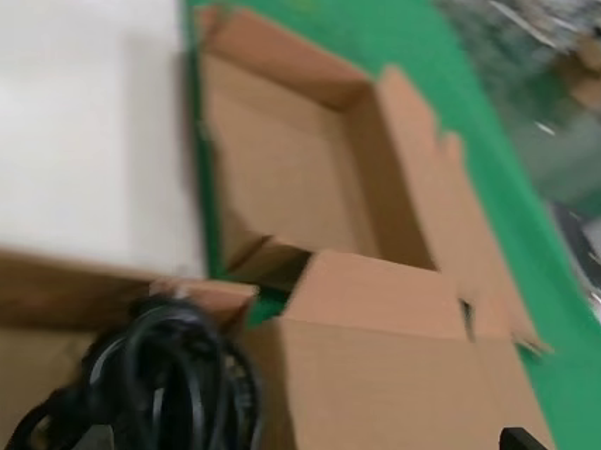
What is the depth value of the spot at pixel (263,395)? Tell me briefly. 285mm.
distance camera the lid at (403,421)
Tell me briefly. Roughly 343mm from the viewpoint.
